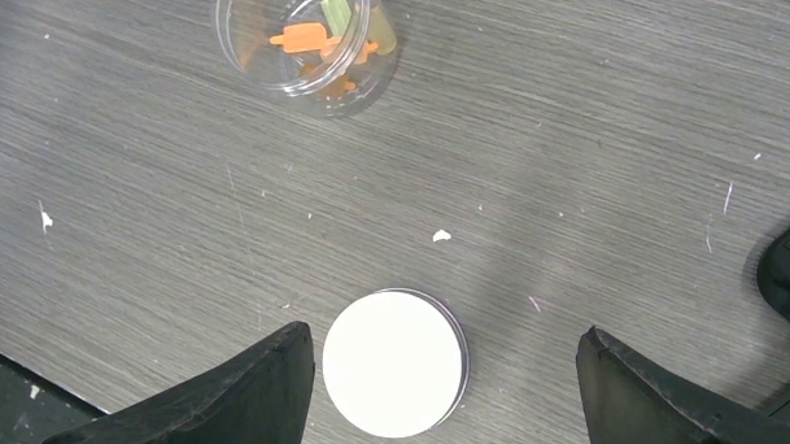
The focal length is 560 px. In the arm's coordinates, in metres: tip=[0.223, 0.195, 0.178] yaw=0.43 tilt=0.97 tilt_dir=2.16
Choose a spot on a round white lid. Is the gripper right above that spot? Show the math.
Round white lid: pixel (395, 362)
Spot straight below the gripper: (515, 328)
Offset right in the picture ≈ -0.066 m
Offset up in the picture ≈ -0.019 m
Picture right, in the arm's axes = (cos(yaw), sin(yaw)) = (cos(0.43), sin(0.43)) = (0.909, 0.417)
Picture up, in the arm's axes = (-sin(yaw), cos(yaw)) = (-0.417, 0.909)
Move = offset right × picture right + offset up × picture up = -0.066 × (0.909, 0.417) + (-0.019) × (-0.417, 0.909) = (-0.052, -0.045) m
Target = tip + move = (0.223, 0.195) + (-0.052, -0.045) = (0.171, 0.150) m
Distance to move = √((-0.052)² + (-0.045)²) = 0.069 m
Lined up (within 0.02 m)? 0.069 ≥ 0.02, so no
